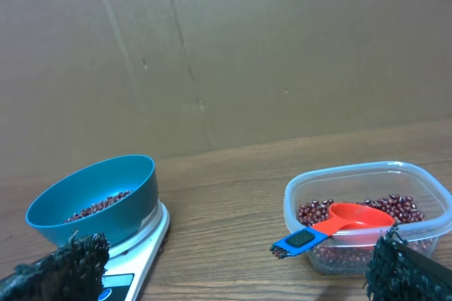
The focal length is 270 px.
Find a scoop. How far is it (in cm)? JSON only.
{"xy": [350, 216], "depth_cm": 28.1}
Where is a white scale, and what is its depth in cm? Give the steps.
Pixel: (132, 255)
Endpoints: (117, 245), (153, 261)
Size in pixels = sqrt((153 - 117)**2 + (261 - 245)**2) = 39 px
Real size ~ 5.1 cm
Distance = focal length * real size / size in pixels = 270 * 5.1 / 39 = 35.3 cm
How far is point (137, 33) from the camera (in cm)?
56.6
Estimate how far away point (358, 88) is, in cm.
56.0
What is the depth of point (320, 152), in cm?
54.0
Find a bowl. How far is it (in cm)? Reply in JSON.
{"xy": [123, 173], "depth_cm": 44.5}
